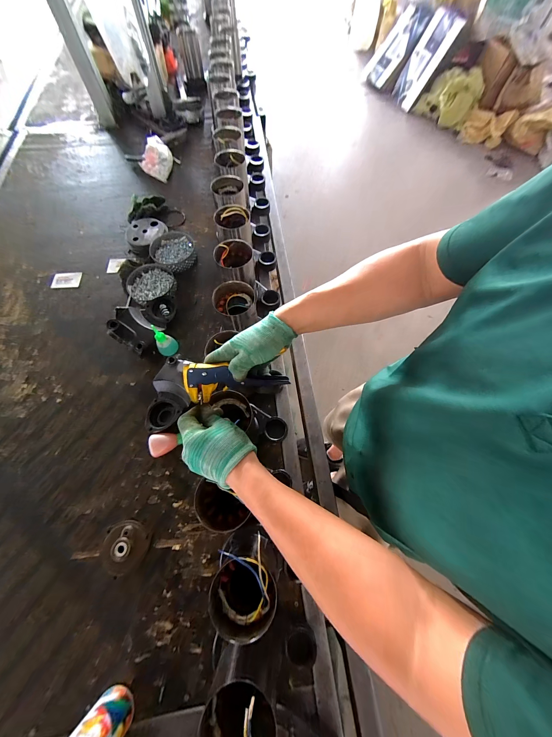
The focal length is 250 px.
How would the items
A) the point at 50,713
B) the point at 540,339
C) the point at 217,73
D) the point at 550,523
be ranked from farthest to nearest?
the point at 217,73
the point at 50,713
the point at 540,339
the point at 550,523

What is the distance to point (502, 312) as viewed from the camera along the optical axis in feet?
0.685

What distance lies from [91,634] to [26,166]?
1.468 m

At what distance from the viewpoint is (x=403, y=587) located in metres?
0.245

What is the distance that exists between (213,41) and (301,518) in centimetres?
170.4

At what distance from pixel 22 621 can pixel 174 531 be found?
0.298 metres

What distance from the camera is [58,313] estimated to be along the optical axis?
0.715 m

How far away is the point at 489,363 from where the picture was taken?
0.696 ft

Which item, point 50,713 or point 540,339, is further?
point 50,713

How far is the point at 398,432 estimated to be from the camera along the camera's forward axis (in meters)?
0.312

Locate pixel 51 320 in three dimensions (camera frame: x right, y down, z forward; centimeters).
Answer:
(-63.2, -13.5, 70.6)

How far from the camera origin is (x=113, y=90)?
1.070 m

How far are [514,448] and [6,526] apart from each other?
0.848m

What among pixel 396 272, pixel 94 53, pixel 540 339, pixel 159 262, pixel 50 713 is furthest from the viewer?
pixel 94 53

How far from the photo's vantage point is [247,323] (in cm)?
58.4

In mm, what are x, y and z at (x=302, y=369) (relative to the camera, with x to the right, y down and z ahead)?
(69, 2, 660)

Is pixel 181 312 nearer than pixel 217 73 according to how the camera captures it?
Yes

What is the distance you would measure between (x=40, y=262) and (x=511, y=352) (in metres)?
1.120

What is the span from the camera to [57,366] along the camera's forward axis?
64.8 centimetres

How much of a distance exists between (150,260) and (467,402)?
825 mm

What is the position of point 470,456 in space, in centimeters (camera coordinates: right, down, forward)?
(16.9, 7.6, 21.8)

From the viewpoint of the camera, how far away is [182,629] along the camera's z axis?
1.498ft
